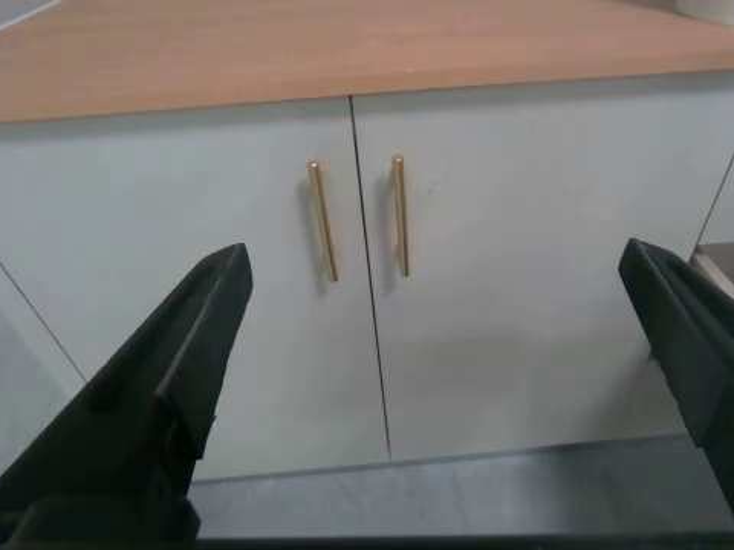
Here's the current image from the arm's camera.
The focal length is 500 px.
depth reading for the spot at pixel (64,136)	46.5 cm
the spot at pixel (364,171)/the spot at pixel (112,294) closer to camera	The spot at pixel (364,171)
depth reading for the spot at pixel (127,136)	46.7 cm
